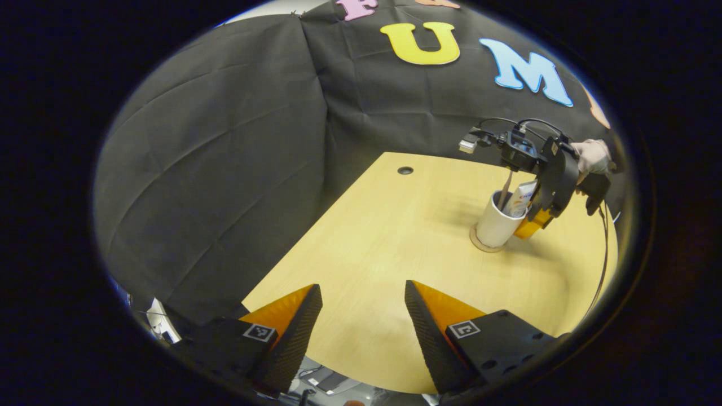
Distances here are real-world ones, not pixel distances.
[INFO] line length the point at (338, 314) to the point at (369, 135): 0.795 m.
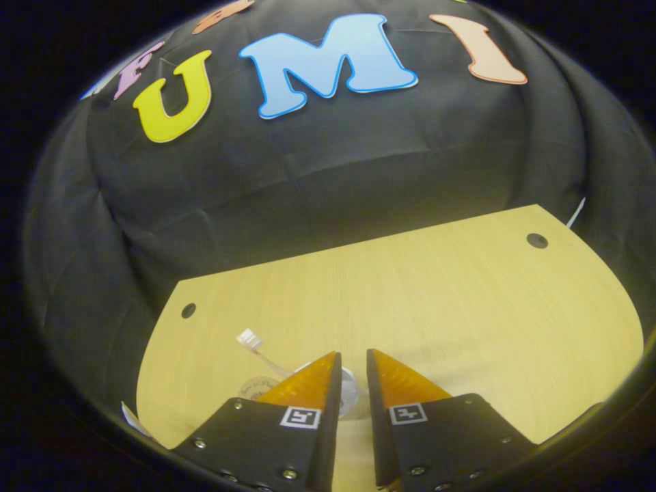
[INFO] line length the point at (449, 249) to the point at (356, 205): 0.227 m.
